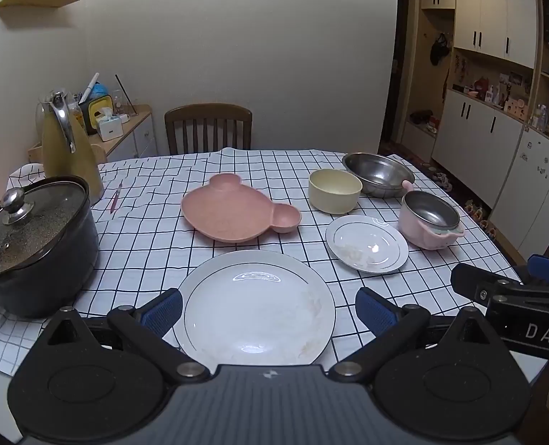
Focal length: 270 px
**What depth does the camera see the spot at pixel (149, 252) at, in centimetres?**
About 42.6 centimetres.

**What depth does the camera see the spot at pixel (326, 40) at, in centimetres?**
About 110.4 centimetres.

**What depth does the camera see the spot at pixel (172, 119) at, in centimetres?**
About 119.9 centimetres.

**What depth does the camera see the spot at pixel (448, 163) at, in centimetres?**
About 222.1 centimetres.

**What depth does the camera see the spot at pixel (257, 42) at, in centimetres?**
About 107.8 centimetres.

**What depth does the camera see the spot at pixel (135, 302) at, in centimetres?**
About 34.2 centimetres.

